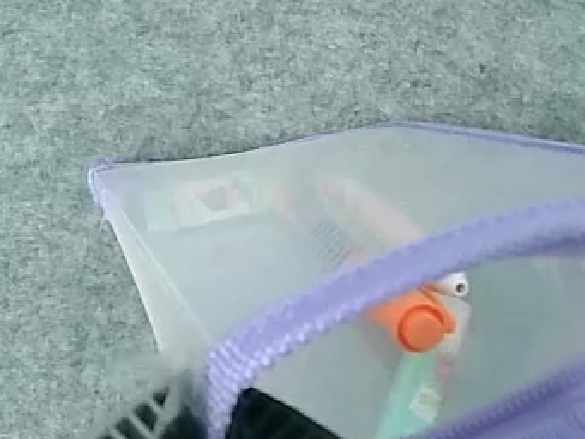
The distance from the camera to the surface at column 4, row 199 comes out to 309 millimeters.
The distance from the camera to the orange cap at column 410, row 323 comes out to 289 millimeters.
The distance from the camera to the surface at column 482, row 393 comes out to 285 millimeters.
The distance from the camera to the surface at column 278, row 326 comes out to 118 millimeters.
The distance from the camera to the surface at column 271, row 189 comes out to 290 millimeters.
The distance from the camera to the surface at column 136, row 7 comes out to 334 millimeters.
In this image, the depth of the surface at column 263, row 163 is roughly 302 millimeters.
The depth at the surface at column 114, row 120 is 320 millimeters.
